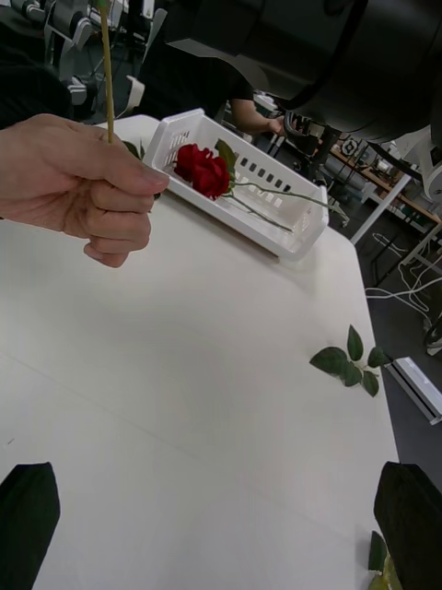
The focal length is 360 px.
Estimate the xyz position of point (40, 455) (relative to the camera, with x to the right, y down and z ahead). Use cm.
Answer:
(-14.1, 12.6, 28.1)

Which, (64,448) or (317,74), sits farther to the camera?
(64,448)

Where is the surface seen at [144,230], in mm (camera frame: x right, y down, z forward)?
(-54, -47, 262)

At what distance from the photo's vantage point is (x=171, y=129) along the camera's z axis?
0.698m

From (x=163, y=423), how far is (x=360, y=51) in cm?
32.7

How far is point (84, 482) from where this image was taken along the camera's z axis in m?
0.283

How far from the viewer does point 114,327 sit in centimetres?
41.2

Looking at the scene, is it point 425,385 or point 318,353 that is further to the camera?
point 425,385

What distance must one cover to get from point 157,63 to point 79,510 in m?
1.590

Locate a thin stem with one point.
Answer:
(107, 74)

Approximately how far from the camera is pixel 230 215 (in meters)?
0.694

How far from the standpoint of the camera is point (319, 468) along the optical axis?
40.3 cm

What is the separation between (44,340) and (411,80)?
0.358 meters

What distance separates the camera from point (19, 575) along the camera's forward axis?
8.0cm

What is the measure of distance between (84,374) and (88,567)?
0.158m

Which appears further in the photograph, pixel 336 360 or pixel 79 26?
pixel 79 26

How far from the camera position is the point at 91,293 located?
43.3 centimetres

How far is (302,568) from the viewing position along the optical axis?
12.37 inches
